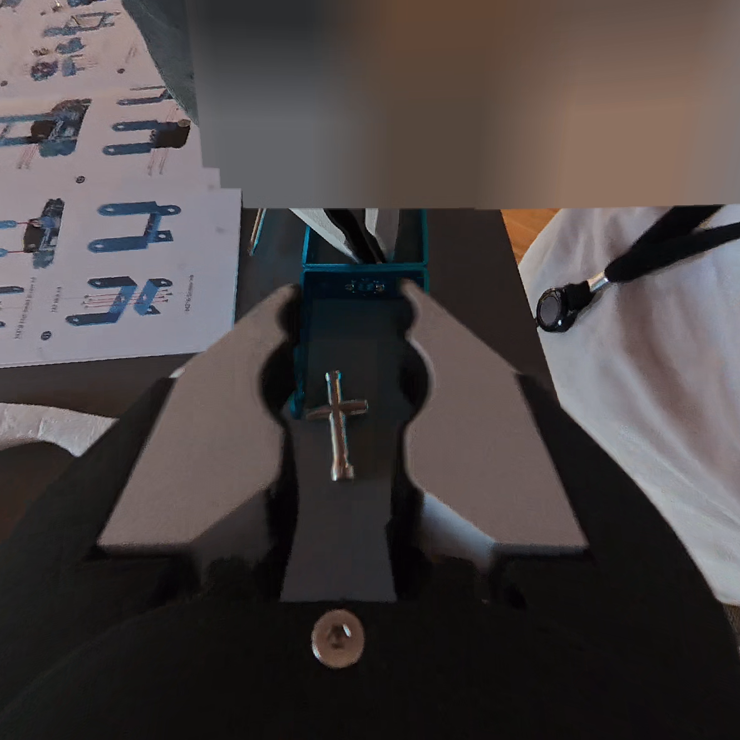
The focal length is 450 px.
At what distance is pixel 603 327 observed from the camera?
0.888 feet

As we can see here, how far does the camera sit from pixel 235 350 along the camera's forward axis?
101 mm

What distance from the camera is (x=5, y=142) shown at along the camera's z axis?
0.250 m

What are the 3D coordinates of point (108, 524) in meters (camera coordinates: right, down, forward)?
(-0.039, 0.022, 0.068)

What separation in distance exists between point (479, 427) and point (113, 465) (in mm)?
64

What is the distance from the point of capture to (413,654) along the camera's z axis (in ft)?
0.173

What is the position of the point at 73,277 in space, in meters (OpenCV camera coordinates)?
(-0.157, -0.051, 0.225)

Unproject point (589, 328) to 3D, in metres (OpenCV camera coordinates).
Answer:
(0.134, -0.029, 0.279)

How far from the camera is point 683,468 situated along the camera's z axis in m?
0.247

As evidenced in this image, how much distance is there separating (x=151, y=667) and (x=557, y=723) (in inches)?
1.65

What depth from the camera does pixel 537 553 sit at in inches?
2.63

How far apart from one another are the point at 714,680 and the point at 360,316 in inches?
6.87

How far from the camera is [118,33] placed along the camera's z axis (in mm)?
307

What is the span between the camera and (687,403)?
23.2 cm

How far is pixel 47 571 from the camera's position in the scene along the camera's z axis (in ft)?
0.204

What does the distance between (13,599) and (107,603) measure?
0.012 meters

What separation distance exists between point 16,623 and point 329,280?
163mm
